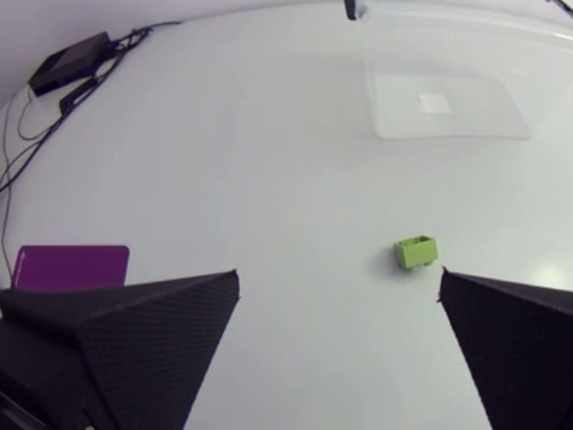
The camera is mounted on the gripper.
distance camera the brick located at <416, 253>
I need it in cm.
Roughly 26.1 cm.

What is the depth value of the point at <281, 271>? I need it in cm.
Roughly 30.8 cm.

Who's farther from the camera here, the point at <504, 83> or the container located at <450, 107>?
The container located at <450, 107>.

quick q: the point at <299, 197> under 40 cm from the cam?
Yep.

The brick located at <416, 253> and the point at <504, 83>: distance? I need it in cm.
Roughly 20.7 cm.

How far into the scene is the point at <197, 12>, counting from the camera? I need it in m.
Roughly 0.621 m.

